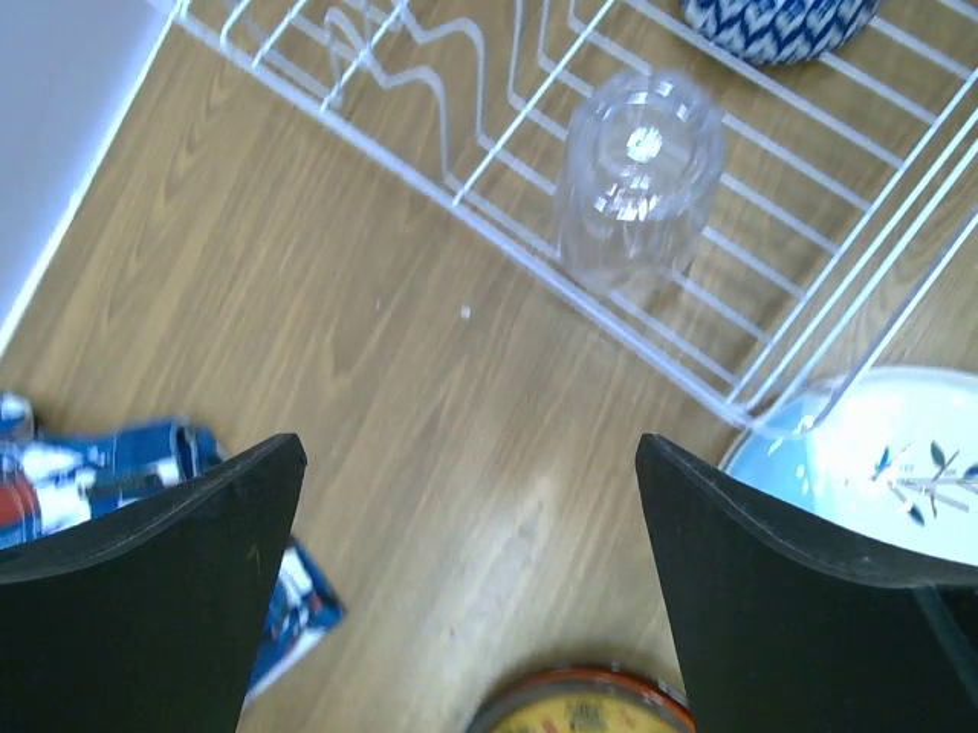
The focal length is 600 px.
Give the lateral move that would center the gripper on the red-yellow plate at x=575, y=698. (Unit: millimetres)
49 mm right.
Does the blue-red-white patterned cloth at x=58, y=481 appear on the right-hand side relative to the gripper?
No.
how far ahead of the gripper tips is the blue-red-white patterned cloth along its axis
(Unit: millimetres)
96 mm.
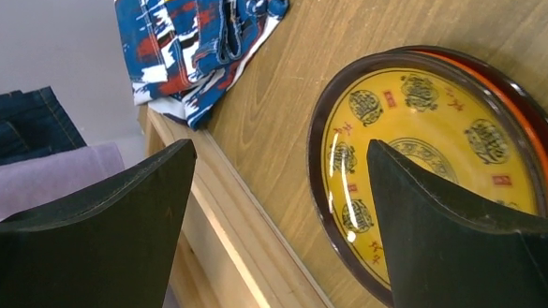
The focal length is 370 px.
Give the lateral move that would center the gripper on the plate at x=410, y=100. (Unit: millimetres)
71 mm right.
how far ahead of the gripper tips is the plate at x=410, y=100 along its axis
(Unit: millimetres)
51 mm.
